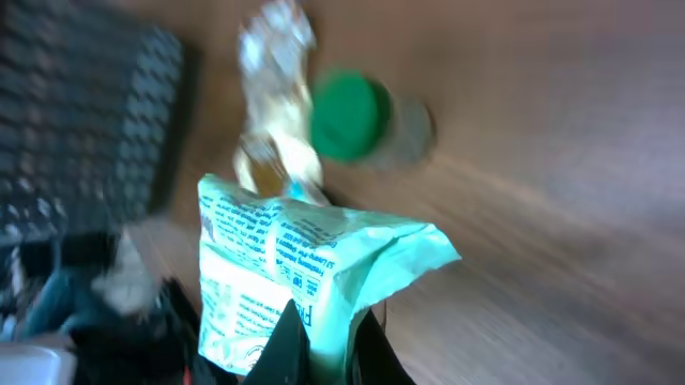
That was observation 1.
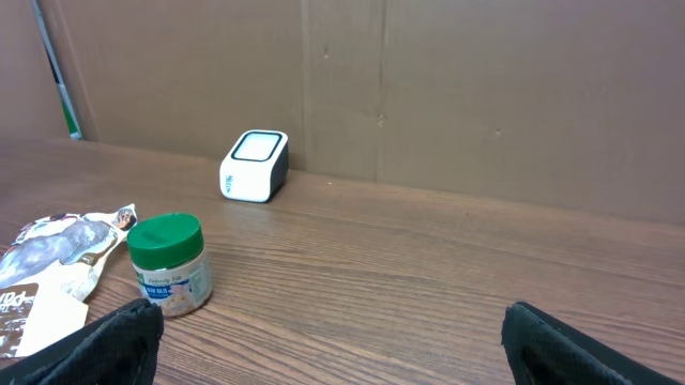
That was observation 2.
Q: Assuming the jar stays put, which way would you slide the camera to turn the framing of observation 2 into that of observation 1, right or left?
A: left
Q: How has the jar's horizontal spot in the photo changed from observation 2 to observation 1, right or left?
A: right
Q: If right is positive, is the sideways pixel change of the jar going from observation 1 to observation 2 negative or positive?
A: negative
